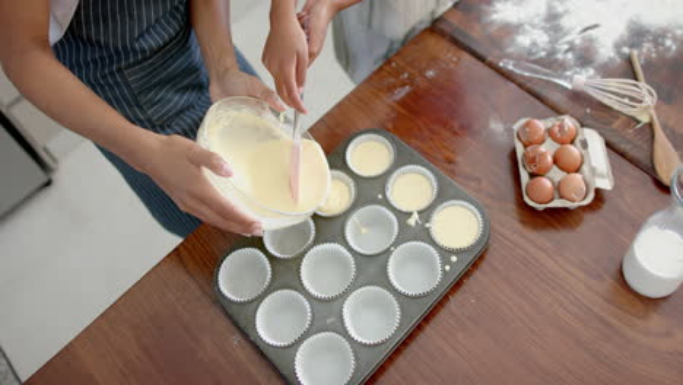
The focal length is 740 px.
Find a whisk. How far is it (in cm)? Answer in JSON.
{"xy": [597, 89], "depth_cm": 111.5}
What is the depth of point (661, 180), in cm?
103.2
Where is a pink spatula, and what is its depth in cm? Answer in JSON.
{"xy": [295, 158], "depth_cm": 92.2}
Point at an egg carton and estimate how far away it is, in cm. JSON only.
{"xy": [588, 166], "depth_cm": 103.3}
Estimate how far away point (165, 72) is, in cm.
111.5
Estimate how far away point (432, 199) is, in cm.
104.5
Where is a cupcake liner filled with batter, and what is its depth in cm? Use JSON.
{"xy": [456, 225], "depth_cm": 103.0}
